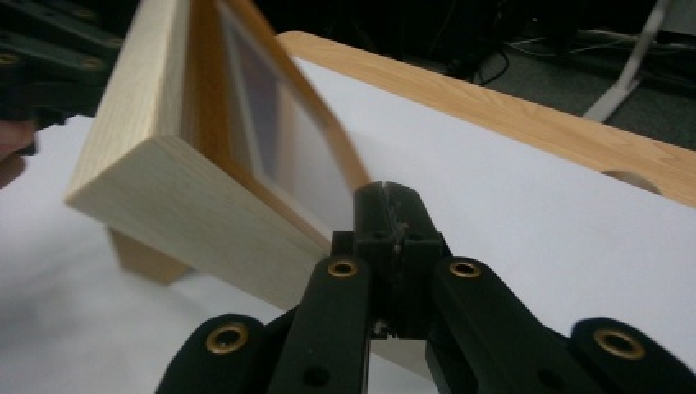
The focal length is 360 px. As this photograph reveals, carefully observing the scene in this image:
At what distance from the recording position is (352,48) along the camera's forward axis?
0.551 meters

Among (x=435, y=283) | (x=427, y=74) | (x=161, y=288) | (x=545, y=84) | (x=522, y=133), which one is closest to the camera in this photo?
(x=435, y=283)

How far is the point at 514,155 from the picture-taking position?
1.040 feet

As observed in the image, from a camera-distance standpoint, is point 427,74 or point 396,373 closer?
point 396,373

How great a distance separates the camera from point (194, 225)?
0.074 meters

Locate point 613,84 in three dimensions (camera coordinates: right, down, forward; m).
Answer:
(1.073, -0.453, 1.429)

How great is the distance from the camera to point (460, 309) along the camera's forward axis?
0.196 feet

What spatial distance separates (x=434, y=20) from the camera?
1457 mm

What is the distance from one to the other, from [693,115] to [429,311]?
1.725m

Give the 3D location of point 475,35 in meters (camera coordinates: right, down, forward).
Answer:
(0.547, -0.691, 1.521)

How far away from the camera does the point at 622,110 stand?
4.342 feet

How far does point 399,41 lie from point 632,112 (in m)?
0.924

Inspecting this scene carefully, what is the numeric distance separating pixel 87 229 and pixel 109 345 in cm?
12.6

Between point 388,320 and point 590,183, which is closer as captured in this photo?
point 388,320

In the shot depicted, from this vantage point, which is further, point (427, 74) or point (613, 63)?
point (613, 63)

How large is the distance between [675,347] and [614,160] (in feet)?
0.615

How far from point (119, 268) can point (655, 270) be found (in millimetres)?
381

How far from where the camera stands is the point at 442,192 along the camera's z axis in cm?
29.5

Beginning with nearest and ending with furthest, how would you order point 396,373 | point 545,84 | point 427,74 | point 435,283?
point 435,283, point 396,373, point 427,74, point 545,84

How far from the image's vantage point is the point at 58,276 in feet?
0.912

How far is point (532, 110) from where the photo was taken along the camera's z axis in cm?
39.2

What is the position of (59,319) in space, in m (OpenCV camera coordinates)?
(-0.204, 0.087, 0.251)

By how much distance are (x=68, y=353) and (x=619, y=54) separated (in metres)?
2.068
